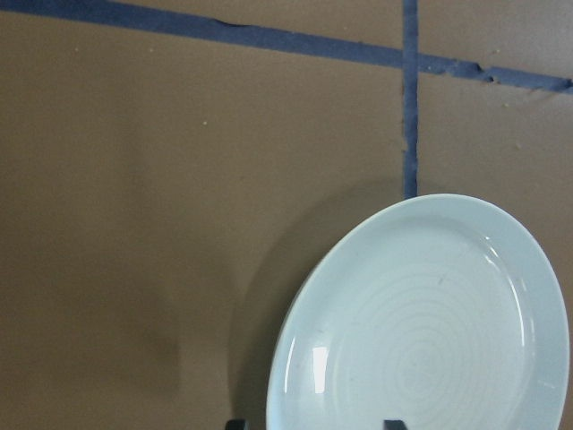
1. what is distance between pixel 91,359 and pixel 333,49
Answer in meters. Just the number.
0.172
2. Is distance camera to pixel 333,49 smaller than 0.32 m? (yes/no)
yes
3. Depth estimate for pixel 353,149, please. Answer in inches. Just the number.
8.1
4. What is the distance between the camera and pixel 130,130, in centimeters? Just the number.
16.6
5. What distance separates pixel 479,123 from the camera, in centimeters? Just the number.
23.6
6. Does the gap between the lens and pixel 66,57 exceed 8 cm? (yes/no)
yes
